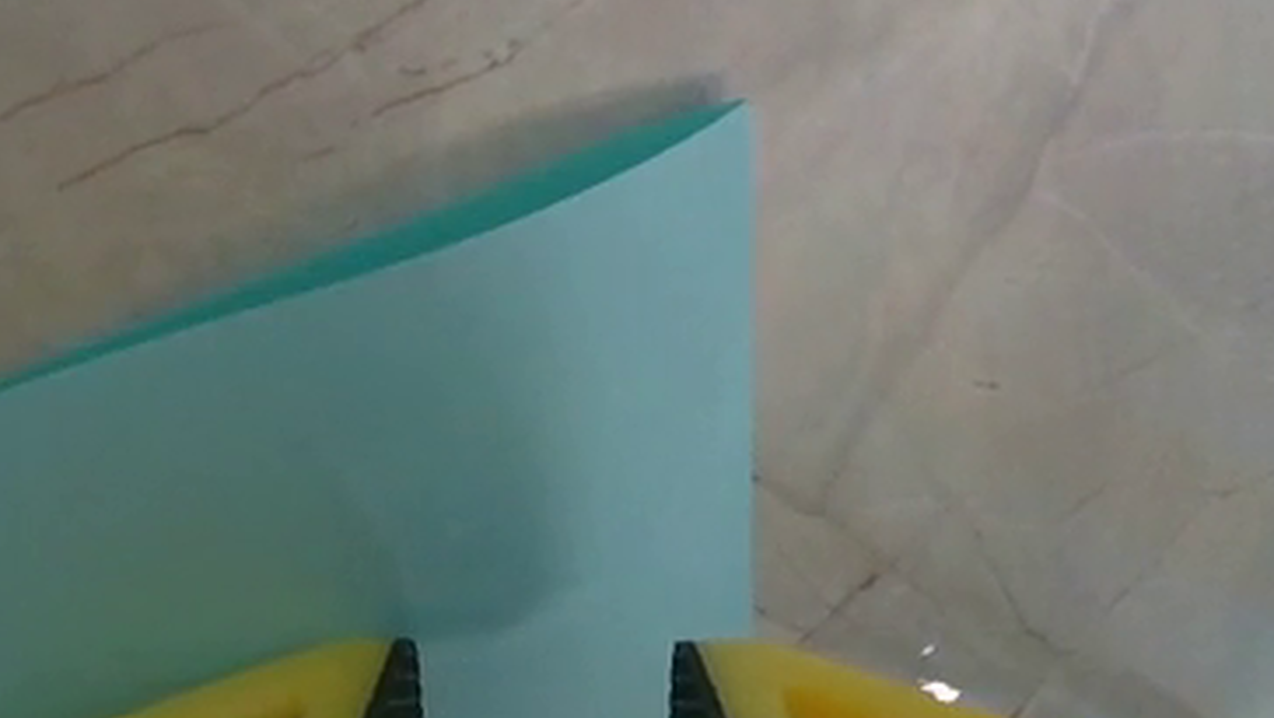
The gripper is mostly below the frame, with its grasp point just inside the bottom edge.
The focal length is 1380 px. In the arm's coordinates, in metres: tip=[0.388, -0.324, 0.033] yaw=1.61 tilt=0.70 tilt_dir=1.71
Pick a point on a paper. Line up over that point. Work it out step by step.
Paper: at (463, 436)
Going straight down, the gripper lands at: (458, 633)
Error right in the image ≈ 0.001 m
Error up in the image ≈ 0.017 m
Image right, in the arm's axes = (cos(yaw), sin(yaw)) = (cos(1.61), sin(1.61)) = (-0.039, 0.999)
Image up, in the arm's axes = (-sin(yaw), cos(yaw)) = (-0.999, -0.039)
Move = error right × image right + error up × image up = 0.001 × (-0.039, 0.999) + 0.017 × (-0.999, -0.039) = (-0.017, 0.000) m
Target = tip + move = (0.388, -0.324) + (-0.017, 0.000) = (0.371, -0.324) m
Length of the move = √((-0.017)² + 0.000²) = 0.017 m
Lined up already (within 0.02 m)? 0.017 < 0.02, so yes
